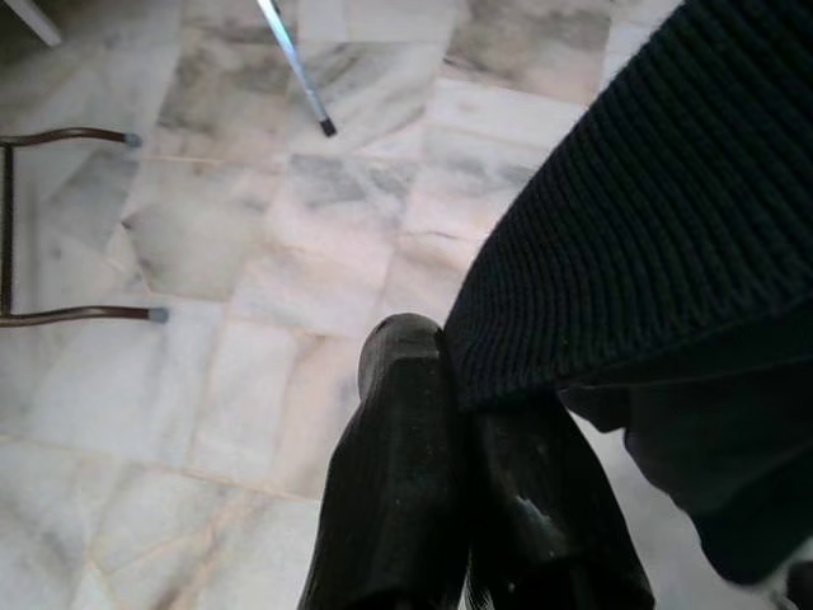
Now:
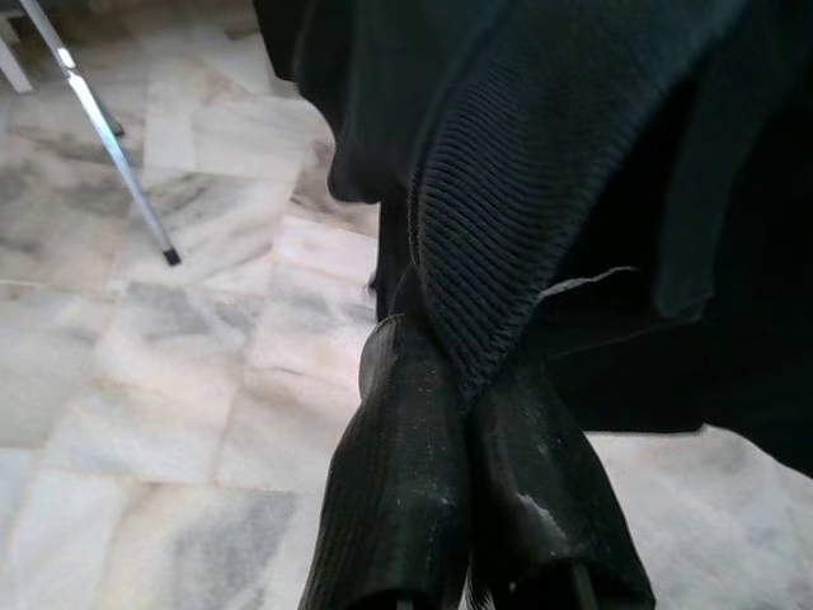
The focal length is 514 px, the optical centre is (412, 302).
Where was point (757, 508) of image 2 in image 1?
out of view
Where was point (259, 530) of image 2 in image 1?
hidden
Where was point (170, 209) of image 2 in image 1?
[325, 81]
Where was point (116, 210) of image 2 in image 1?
[276, 87]
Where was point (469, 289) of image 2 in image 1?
moved
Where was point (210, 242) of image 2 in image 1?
[363, 111]
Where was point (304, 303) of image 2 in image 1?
[458, 166]
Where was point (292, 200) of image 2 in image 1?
[445, 61]
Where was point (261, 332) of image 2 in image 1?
[415, 197]
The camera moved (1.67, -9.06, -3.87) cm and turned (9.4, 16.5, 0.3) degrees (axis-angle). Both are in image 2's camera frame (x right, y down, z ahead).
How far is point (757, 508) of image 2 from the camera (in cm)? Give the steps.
Same point in image 1: out of view, so can't triangulate
Depth by eye: about 80.5 cm
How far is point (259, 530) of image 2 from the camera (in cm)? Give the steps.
Same point in image 1: hidden, so can't triangulate
Depth by eye: about 74.2 cm
